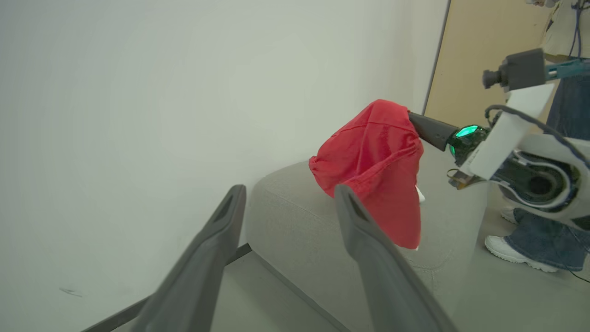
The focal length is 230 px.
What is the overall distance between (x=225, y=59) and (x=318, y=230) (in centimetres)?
45.8

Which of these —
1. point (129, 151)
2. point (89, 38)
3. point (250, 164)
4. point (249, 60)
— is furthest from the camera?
point (250, 164)

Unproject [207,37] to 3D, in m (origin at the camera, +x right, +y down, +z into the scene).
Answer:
(-0.189, -0.265, 0.483)

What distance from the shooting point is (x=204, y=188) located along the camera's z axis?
617 millimetres

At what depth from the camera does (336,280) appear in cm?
47.6

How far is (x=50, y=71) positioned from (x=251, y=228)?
56.5 cm

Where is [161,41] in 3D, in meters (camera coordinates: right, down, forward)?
(-0.260, -0.230, 0.429)

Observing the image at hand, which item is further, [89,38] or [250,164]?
[250,164]

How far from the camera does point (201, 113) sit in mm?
541

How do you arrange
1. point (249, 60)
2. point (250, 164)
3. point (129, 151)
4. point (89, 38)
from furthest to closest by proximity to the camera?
point (250, 164) → point (249, 60) → point (129, 151) → point (89, 38)

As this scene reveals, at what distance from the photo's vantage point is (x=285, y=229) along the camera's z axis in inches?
22.86

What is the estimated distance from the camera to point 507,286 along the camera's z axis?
2.298 ft

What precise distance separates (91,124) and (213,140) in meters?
0.251

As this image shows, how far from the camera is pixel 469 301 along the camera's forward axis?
65.8 cm

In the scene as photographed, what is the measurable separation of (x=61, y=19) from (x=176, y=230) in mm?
496

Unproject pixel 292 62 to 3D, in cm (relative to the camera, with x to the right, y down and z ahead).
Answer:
(-0.7, -28.8, 66.8)

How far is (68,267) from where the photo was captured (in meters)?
0.445

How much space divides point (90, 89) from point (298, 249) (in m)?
0.535

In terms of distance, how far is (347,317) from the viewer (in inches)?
18.22

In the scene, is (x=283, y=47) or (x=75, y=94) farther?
(x=283, y=47)

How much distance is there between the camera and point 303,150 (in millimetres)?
853

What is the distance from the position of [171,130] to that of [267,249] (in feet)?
1.308
